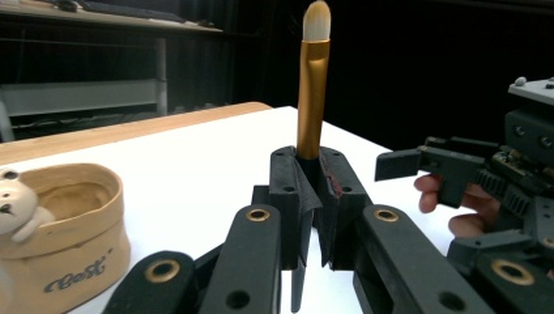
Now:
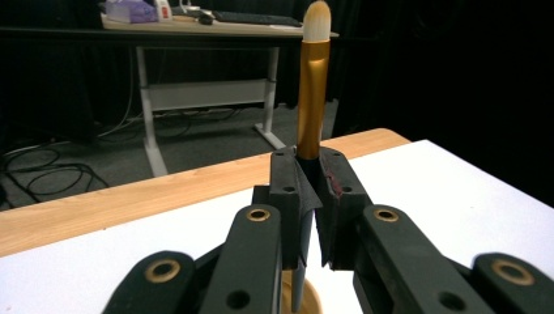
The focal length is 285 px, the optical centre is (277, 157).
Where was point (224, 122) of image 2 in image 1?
hidden
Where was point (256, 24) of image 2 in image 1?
[133, 16]
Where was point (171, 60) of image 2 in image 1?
[32, 56]
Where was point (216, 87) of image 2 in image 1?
[96, 87]
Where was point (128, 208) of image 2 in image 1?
out of view
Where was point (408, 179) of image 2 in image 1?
[267, 133]
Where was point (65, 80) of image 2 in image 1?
out of view
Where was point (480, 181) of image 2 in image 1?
[328, 131]
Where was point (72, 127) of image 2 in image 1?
out of view
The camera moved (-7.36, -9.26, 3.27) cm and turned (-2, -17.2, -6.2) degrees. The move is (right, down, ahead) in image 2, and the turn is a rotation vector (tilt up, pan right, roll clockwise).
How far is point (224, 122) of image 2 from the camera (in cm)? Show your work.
Match in image 1: hidden, so can't triangulate
Depth by eye ~ 213.3 cm
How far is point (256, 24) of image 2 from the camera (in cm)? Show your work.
Match in image 1: (133, 16)
Lens distortion: small
Corrected for the turn = (133, 16) rotated by (2, 17.2, 6.2) degrees = (242, 7)
Disparity in y = 7 - 24 = -17 px
Pixels from centre = 7 - 157 = -150 px
Depth = (focal length * move down - pixels from centre * move ahead) / disparity = (285 * (-9.26) - (-150) * 3.27) / (-17) = (-2639.1 - (-490.5)) / (-17) = -2148.6 / (-17) = 126.4 cm
